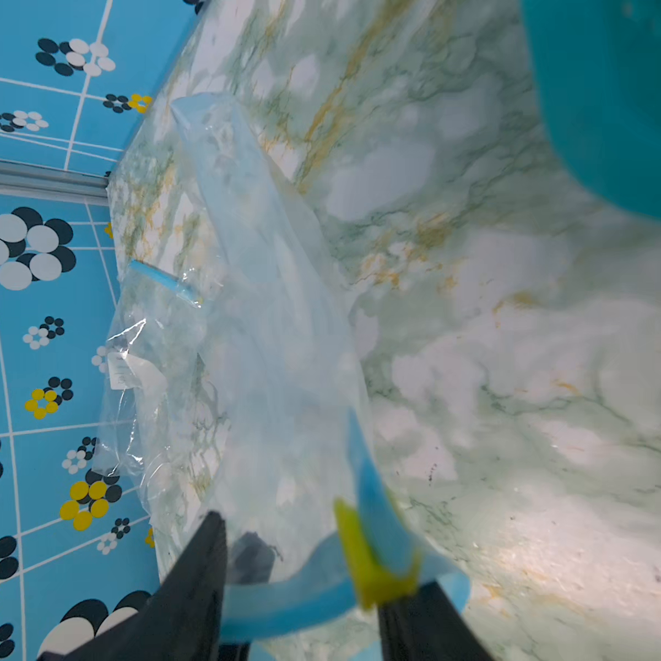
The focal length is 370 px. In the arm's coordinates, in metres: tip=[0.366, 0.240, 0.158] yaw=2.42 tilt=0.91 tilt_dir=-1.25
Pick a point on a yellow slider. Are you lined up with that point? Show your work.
Yellow slider: at (368, 562)
Spot straight below the gripper: (502, 417)
Error right in the picture ≈ 0.026 m, ignoring height (the point only appears left of the landing spot because of the viewpoint)
Error up in the picture ≈ 0.007 m, ignoring height (the point only appears below the landing spot because of the viewpoint)
Picture right, in the arm's axes = (cos(yaw), sin(yaw)) = (cos(2.42), sin(2.42)) = (-0.751, 0.661)
Picture up, in the arm's axes = (-sin(yaw), cos(yaw)) = (-0.661, -0.751)
Move = error right × picture right + error up × picture up = 0.026 × (-0.751, 0.661) + 0.007 × (-0.661, -0.751) = (-0.024, 0.012) m
Goal = tip + move = (0.366, 0.240) + (-0.024, 0.012) = (0.342, 0.252) m
Distance to move = √((-0.024)² + 0.012²) = 0.027 m
Lined up (within 0.02 m)? 0.027 ≥ 0.02, so no
